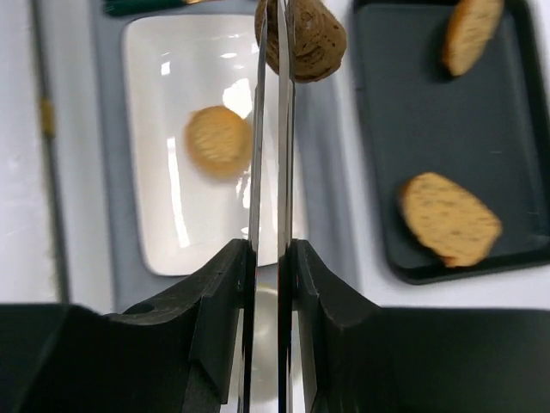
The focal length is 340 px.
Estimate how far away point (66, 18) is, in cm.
33.6
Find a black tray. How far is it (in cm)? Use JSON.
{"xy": [474, 128], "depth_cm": 40.3}
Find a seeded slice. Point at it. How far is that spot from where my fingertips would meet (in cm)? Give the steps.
Where the fingertips would meet: pixel (269, 247), depth ~ 14.9 cm
Seeded slice: pixel (451, 223), depth ~ 36.0 cm
Ahead = object depth - fingertip depth = 36.0 - 14.9 = 21.1 cm
Right of the fingertips ~ 18.7 cm
Down from the fingertips ~ 0.2 cm
Straight-line distance = sqrt(ahead**2 + right**2 + down**2) = sqrt(21.1**2 + 18.7**2 + 0.2**2) = 28.2 cm
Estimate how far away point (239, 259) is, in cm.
12.7
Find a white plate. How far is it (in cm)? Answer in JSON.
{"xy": [187, 62], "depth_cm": 33.1}
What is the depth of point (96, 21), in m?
0.34
